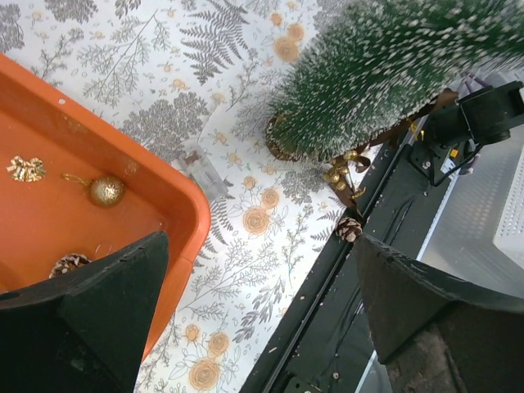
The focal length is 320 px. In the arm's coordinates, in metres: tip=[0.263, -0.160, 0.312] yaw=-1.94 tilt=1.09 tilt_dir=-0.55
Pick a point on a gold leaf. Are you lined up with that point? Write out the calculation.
Gold leaf: at (24, 169)
Spot straight below the gripper: (197, 252)
Gap right in the image ≈ -0.194 m
Gap up in the image ≈ 0.094 m
Image right, in the arm's axes = (cos(yaw), sin(yaw)) = (cos(-1.94), sin(-1.94)) = (-0.361, -0.933)
Image up, in the arm's axes = (-sin(yaw), cos(yaw)) = (0.933, -0.361)
Move = gap right × image right + gap up × image up = -0.194 × (-0.361, -0.933) + 0.094 × (0.933, -0.361) = (0.158, 0.147) m
New position = tip + move = (0.263, -0.160) + (0.158, 0.147) = (0.421, -0.013) m
Length of the move = √(0.158² + 0.147²) = 0.216 m
Lined up (within 0.02 m)? 0.216 ≥ 0.02, so no
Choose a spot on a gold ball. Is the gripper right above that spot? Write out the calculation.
Gold ball: at (106, 190)
Spot straight below the gripper: (197, 252)
Gap right in the image ≈ -0.099 m
Gap up in the image ≈ 0.071 m
Image right, in the arm's axes = (cos(yaw), sin(yaw)) = (cos(-1.94), sin(-1.94)) = (-0.361, -0.933)
Image up, in the arm's axes = (-sin(yaw), cos(yaw)) = (0.933, -0.361)
Move = gap right × image right + gap up × image up = -0.099 × (-0.361, -0.933) + 0.071 × (0.933, -0.361) = (0.102, 0.067) m
New position = tip + move = (0.263, -0.160) + (0.102, 0.067) = (0.365, -0.093) m
Length of the move = √(0.102² + 0.067²) = 0.122 m
Lined up (within 0.02 m)? 0.122 ≥ 0.02, so no
